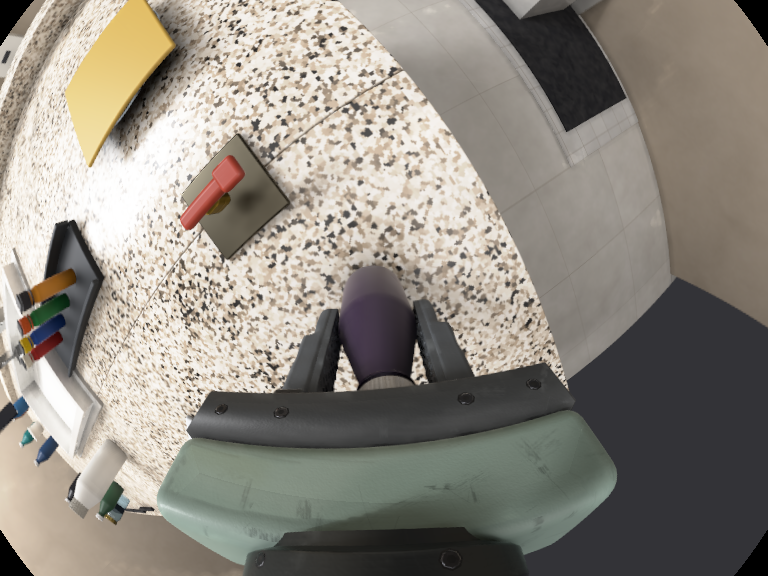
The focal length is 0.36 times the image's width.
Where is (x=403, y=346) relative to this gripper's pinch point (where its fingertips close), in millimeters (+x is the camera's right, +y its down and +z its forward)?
(13, 7, -47)

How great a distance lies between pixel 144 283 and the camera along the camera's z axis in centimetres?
21.2

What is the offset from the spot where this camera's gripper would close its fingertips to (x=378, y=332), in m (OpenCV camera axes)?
(0.002, 0.001, -0.044)

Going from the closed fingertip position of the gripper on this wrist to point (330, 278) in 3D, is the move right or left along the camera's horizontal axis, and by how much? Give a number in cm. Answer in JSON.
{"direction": "left", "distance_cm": 3.9}

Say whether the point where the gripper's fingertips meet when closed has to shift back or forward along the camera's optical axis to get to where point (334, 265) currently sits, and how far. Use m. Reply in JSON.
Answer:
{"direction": "forward", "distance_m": 0.052}

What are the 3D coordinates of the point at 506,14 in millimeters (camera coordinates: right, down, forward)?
(574, -1281, 721)

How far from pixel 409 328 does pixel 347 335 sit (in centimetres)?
3.0

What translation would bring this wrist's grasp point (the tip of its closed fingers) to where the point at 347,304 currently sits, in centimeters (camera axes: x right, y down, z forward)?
(-1.6, -1.0, -1.6)

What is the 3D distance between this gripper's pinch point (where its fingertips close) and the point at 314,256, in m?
0.083

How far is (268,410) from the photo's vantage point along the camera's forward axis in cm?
6.7

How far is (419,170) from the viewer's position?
19.1 cm

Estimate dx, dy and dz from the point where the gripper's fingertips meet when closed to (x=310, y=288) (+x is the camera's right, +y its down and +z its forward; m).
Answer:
(-0.057, -0.018, 0.058)

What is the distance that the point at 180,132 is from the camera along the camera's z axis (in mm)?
166

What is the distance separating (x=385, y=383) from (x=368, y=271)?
0.101 metres

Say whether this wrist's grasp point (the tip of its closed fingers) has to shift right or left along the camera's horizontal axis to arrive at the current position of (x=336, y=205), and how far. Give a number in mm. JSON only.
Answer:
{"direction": "left", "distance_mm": 32}

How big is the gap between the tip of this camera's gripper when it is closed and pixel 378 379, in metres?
0.071

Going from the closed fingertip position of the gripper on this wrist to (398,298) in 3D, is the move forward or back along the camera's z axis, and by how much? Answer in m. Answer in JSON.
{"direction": "back", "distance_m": 0.018}

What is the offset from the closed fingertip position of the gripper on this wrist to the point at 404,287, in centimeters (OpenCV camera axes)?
(2.1, -1.9, 6.1)

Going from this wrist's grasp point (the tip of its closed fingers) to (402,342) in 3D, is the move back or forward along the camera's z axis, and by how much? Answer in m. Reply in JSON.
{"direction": "back", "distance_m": 0.045}

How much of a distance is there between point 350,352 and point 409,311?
1.55 inches
